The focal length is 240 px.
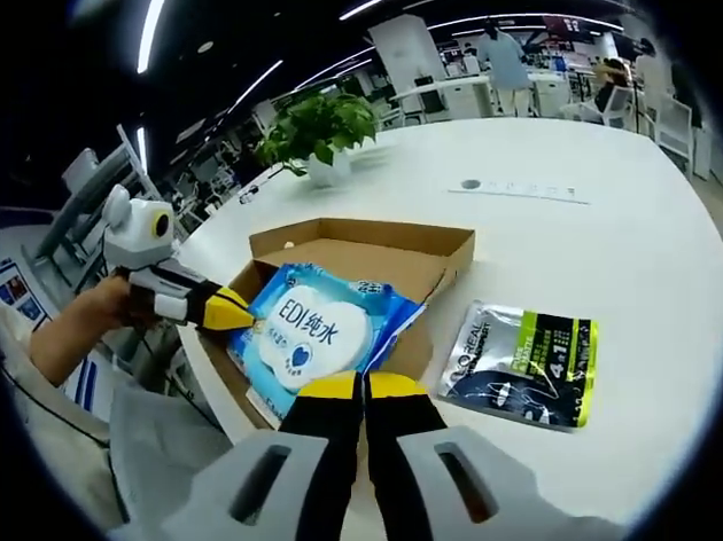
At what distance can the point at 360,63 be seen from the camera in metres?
4.260

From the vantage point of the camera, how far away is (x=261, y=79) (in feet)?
13.187

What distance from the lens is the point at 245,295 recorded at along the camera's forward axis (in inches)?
14.20

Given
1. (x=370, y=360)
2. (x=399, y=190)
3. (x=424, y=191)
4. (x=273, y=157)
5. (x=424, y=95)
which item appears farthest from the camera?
(x=424, y=95)

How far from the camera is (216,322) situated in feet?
0.619

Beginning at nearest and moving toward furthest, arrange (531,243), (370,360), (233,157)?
(370,360) → (531,243) → (233,157)

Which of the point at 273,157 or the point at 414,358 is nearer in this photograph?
the point at 414,358

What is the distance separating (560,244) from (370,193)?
443 mm

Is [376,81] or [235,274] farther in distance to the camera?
[376,81]

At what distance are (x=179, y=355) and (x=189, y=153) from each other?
5.521 meters

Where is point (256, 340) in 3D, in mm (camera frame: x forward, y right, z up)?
(188, -90, -61)

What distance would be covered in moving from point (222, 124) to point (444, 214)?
6.693 metres

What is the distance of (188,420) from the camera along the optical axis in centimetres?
25.6

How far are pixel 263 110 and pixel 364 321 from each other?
22.309ft

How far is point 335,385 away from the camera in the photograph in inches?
3.68

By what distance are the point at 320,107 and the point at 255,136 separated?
20.058ft

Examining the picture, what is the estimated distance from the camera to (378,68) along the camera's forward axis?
166.89 inches

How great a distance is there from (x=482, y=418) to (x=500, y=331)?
0.309 ft

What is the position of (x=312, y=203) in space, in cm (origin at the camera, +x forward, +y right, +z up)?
(68.6, -14.4, 19.8)

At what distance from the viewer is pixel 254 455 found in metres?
0.048

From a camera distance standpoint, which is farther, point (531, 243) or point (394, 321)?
point (531, 243)

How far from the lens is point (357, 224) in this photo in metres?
0.400

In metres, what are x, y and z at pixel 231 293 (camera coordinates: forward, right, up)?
(0.216, -0.130, -0.024)
